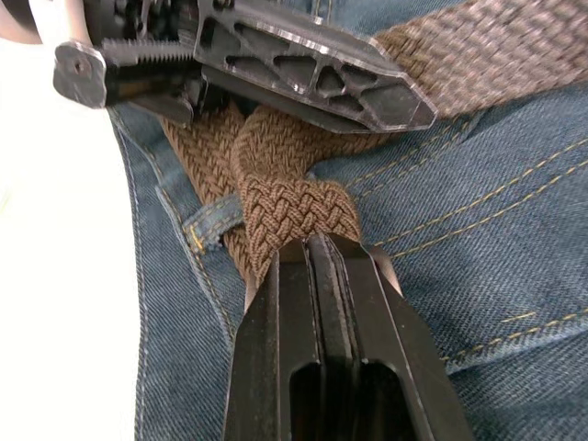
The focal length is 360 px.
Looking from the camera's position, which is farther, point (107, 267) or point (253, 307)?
point (107, 267)

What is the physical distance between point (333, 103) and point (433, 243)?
0.171ft

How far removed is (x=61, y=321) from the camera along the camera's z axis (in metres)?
0.148

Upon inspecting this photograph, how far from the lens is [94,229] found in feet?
0.548

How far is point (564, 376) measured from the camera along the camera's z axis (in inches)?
3.27

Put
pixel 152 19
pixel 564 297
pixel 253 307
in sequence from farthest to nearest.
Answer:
1. pixel 152 19
2. pixel 564 297
3. pixel 253 307

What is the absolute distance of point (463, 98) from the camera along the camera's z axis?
119mm

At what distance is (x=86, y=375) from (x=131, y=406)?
0.028 m

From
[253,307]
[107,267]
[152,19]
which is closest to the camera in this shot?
[253,307]

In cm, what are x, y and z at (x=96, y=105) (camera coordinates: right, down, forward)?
(-4.7, -2.7, 8.5)

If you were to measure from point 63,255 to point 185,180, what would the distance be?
7.1 centimetres

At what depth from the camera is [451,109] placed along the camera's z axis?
0.120 m

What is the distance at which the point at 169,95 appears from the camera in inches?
4.45

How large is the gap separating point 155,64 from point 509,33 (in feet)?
0.345

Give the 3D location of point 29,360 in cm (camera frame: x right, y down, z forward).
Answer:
(-10.6, 5.7, 14.5)

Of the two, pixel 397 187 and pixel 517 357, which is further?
pixel 397 187

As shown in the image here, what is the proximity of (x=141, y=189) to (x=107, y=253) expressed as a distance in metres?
0.032

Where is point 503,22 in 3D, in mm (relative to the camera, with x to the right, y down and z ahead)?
(64, -60, 111)

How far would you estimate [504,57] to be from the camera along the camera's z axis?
0.113m

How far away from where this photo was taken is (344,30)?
11.0 cm

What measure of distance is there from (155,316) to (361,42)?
115 mm

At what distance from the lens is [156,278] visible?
138mm
